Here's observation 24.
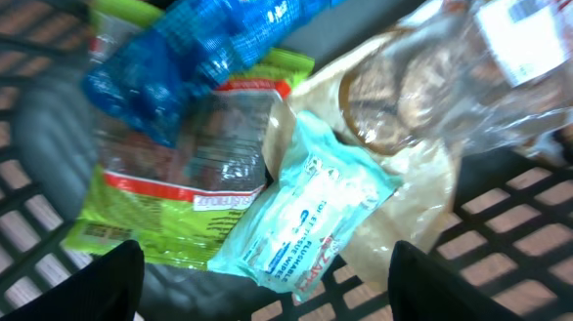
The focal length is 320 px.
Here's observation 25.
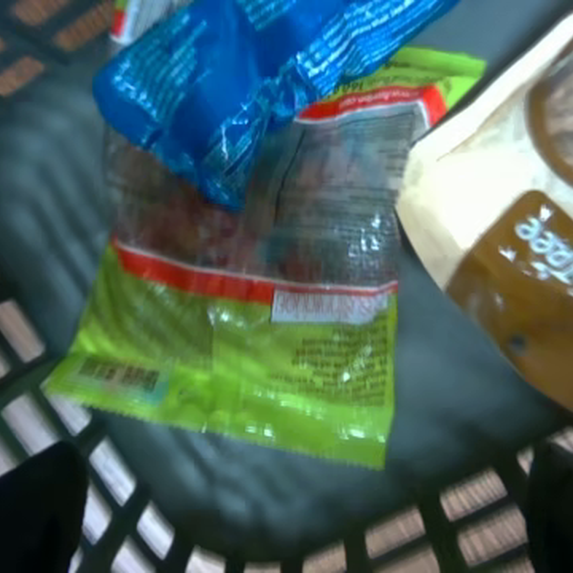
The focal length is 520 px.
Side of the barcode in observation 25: left.
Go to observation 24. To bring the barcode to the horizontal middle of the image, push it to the left.
